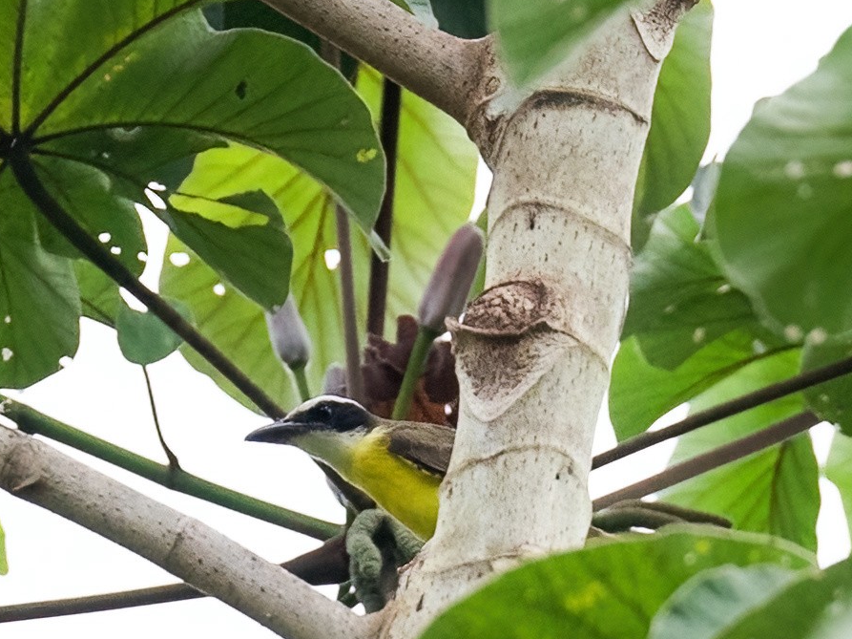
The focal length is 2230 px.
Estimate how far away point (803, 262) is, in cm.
57.2
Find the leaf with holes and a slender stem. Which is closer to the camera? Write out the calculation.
Leaf with holes: at (316, 242), depth ≈ 104.3 cm
Slender stem: at (78, 436), depth ≈ 82.3 cm
Compare the depths: 82.3 < 104.3
Closer: slender stem
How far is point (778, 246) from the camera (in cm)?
57.1
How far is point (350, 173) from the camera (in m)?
0.810
